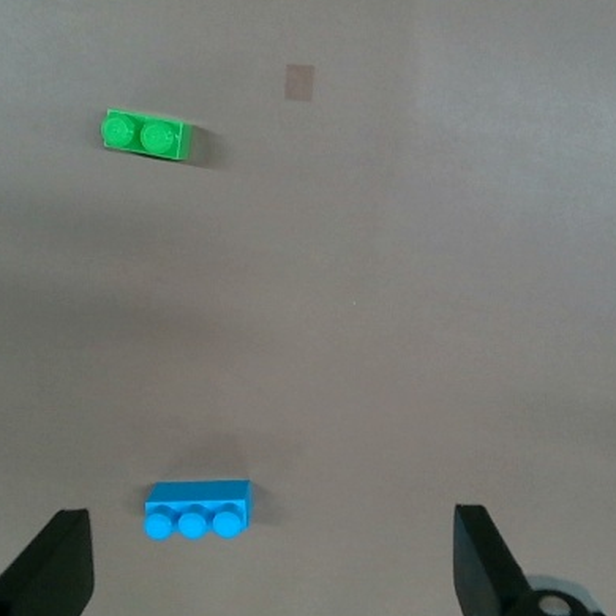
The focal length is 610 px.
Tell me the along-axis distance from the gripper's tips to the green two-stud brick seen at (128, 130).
34.2 cm
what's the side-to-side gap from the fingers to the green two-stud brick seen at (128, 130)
Left by 14.0 cm
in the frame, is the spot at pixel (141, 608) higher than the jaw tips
No
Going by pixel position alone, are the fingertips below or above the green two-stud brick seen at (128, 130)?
Below
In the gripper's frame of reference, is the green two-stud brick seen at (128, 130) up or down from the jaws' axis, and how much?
Up by 15.8 cm
